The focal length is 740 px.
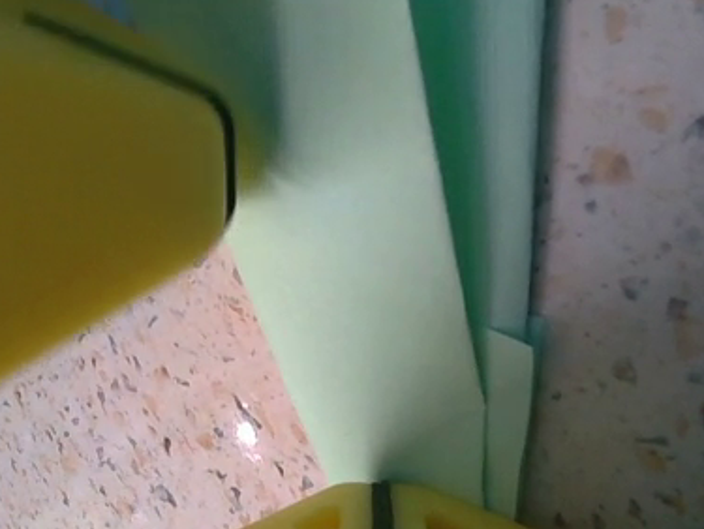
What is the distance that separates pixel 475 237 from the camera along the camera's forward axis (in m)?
0.074

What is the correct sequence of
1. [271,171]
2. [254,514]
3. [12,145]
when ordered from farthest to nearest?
[254,514] > [271,171] > [12,145]

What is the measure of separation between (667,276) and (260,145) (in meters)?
0.049

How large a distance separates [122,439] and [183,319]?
0.038 meters

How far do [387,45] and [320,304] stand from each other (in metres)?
0.033

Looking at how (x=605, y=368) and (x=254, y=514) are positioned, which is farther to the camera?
(x=254, y=514)

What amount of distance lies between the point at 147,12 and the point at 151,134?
46 mm

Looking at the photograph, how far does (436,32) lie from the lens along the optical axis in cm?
7.1

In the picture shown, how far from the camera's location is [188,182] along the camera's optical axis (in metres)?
0.066

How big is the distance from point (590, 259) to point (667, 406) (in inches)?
0.60

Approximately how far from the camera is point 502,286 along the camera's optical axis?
0.074m

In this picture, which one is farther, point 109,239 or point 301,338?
point 301,338

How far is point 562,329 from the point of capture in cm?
7.2

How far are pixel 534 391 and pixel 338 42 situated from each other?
0.042m

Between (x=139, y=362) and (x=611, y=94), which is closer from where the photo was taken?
(x=611, y=94)

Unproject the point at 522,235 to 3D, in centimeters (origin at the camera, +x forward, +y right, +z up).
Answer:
(7.2, 1.7, 0.3)

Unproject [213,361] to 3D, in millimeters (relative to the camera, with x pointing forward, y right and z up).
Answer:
(113, -21, -15)

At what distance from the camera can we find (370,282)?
0.084 meters

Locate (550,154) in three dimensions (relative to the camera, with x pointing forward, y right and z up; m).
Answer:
(0.068, 0.019, 0.010)

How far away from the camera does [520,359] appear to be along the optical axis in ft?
0.246

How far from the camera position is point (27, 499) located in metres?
0.182

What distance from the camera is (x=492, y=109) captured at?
6.9 cm

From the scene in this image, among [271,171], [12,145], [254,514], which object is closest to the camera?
[12,145]
